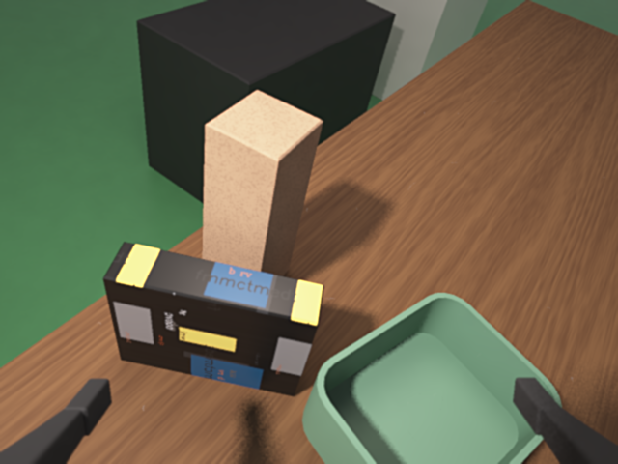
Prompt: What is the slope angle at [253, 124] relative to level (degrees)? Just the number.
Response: 0

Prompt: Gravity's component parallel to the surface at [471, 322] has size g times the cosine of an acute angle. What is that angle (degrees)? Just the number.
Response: 0

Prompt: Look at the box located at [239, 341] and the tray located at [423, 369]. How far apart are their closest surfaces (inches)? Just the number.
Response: 0.3

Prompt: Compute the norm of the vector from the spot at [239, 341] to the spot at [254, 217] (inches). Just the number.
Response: 2.0

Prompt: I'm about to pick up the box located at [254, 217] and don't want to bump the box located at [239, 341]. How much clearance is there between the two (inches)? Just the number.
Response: 0.9

